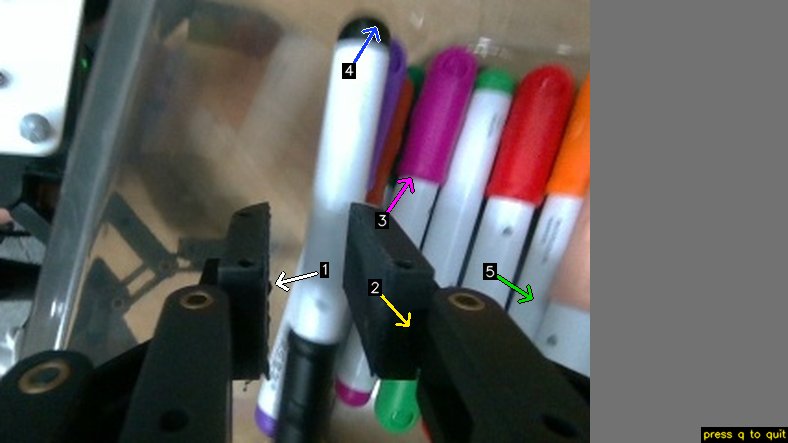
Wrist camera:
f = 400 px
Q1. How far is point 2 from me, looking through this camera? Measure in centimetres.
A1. 7.8

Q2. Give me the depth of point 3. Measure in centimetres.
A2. 14.3

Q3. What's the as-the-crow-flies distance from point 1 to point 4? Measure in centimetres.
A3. 11.6

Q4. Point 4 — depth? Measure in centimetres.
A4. 12.4

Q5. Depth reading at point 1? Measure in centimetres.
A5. 19.1

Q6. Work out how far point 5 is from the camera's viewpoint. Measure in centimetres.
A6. 14.0

